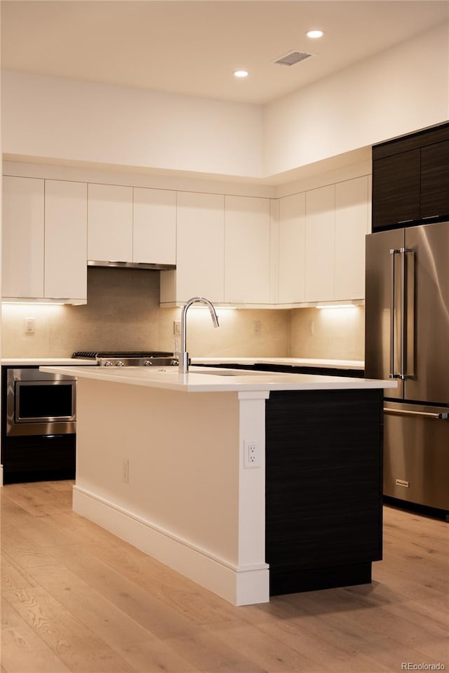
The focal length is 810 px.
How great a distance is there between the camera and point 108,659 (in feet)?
8.64

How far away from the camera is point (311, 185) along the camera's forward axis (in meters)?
6.55

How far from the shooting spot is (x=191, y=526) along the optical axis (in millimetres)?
3588

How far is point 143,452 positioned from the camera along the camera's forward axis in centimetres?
414

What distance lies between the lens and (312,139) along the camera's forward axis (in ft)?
19.8

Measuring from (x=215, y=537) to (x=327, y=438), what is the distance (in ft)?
2.05

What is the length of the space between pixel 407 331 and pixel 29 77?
3264 mm

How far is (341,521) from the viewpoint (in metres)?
3.40

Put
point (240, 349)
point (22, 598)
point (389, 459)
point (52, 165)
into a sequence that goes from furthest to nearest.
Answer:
point (240, 349) > point (52, 165) > point (389, 459) > point (22, 598)

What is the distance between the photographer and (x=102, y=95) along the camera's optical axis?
6066 mm

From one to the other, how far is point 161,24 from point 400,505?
10.9ft

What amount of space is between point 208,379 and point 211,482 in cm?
44

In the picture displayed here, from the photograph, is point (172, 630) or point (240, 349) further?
point (240, 349)

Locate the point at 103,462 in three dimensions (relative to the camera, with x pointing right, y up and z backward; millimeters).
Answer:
(-699, -726, -4656)

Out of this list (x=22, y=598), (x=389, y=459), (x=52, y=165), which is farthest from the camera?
(x=52, y=165)

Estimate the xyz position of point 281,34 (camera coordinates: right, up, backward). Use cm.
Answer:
(35, 186, -496)

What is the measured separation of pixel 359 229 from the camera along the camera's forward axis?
591cm

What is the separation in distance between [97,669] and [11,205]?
4199 mm

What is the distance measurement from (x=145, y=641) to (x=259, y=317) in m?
4.87

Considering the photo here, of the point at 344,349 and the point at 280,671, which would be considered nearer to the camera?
the point at 280,671

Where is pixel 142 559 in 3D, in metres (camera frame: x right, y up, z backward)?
(-0.39, -1.07, -3.85)

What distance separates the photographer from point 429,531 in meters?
4.44

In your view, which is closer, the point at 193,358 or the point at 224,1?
the point at 224,1
